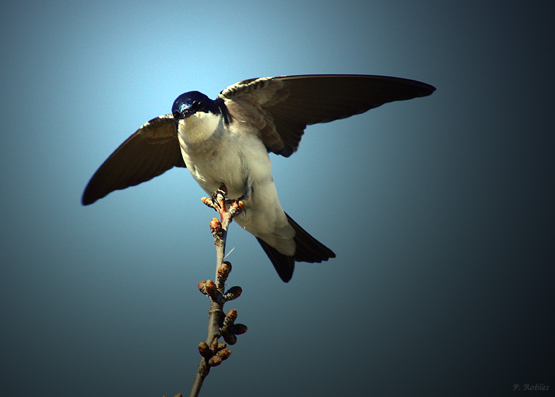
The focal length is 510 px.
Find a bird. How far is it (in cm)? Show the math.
Pixel: (248, 146)
Edge pixels: (84, 193), (433, 88)
Span in pixels = sqrt((433 - 84)**2 + (193 - 88)**2) = 364 px
True span ~ 20.0 cm
Distance from the camera = focal length * true span / span in pixels = 510 * 20.0 / 364 = 28.0 cm
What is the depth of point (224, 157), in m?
0.258
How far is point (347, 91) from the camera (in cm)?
27.1
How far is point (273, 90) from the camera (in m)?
0.273
